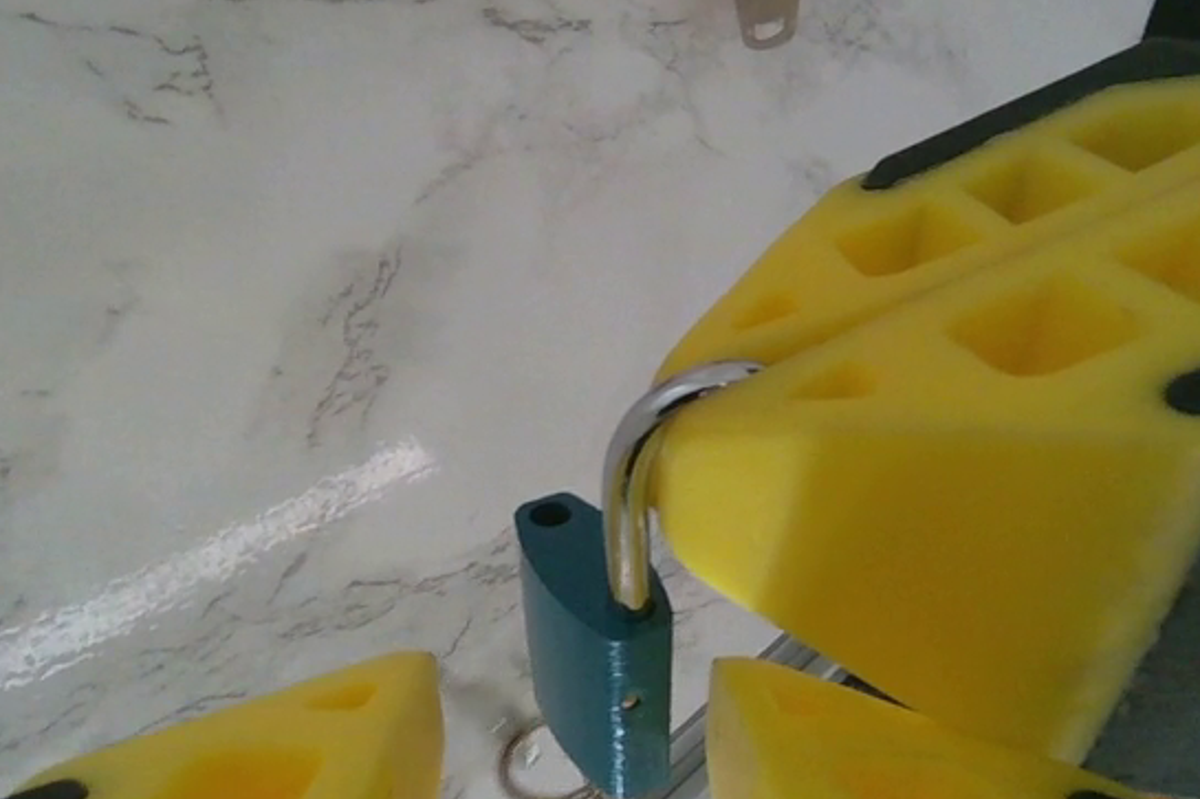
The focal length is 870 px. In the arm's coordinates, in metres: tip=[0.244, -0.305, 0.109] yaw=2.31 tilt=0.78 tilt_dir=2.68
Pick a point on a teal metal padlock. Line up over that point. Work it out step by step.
Teal metal padlock: pixel (591, 657)
Where the gripper would land: (578, 700)
Gap right in the picture: about -0.005 m
Gap up in the picture: about 0.011 m
Picture right, in the arm's axes = (cos(yaw), sin(yaw)) = (cos(2.31), sin(2.31)) = (-0.674, 0.739)
Picture up, in the arm's axes = (-sin(yaw), cos(yaw)) = (-0.739, -0.674)
Move = gap right * picture right + gap up * picture up = -0.005 * (-0.674, 0.739) + 0.011 * (-0.739, -0.674) = (-0.005, -0.011) m
New position = tip + move = (0.244, -0.305) + (-0.005, -0.011) = (0.239, -0.316) m
Distance to move = sqrt((-0.005)^2 + (-0.011)^2) = 0.012 m
Lined up before the move (within 0.02 m)? 0.012 < 0.02, so yes
